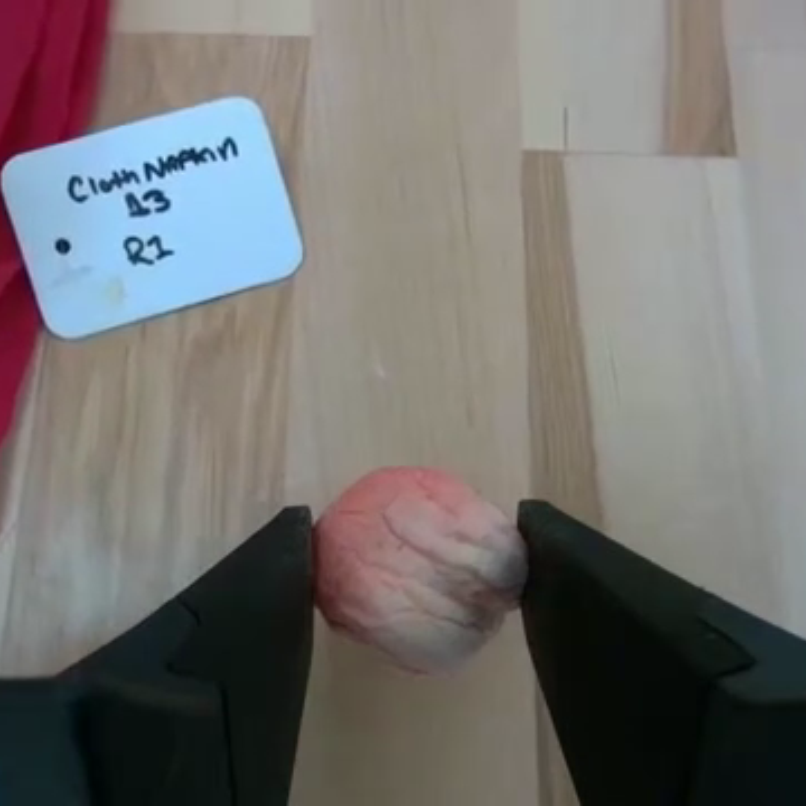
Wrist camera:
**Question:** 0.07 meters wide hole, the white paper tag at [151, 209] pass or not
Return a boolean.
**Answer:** true

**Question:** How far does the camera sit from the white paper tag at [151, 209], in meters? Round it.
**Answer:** The depth is 0.14 meters.

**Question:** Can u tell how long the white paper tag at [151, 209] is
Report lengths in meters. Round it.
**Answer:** It's about 0.05 meters long.

